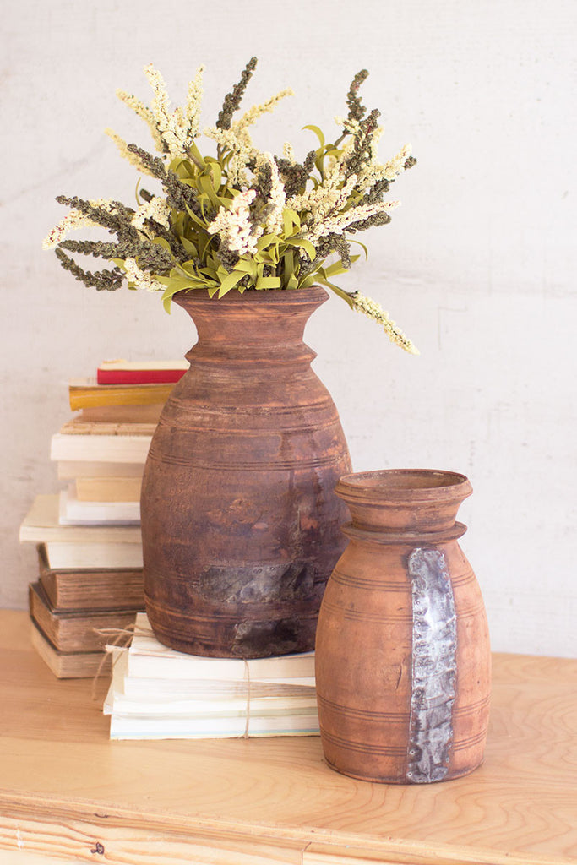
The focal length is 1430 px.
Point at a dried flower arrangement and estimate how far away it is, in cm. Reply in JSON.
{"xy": [238, 205], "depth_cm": 120.8}
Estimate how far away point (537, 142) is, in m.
1.57
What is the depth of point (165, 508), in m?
1.33
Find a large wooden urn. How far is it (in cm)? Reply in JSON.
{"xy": [245, 484], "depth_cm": 129.6}
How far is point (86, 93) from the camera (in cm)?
167.3
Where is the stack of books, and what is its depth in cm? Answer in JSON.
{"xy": [95, 517], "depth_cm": 151.3}
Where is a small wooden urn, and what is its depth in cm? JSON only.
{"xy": [404, 636], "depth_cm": 121.1}
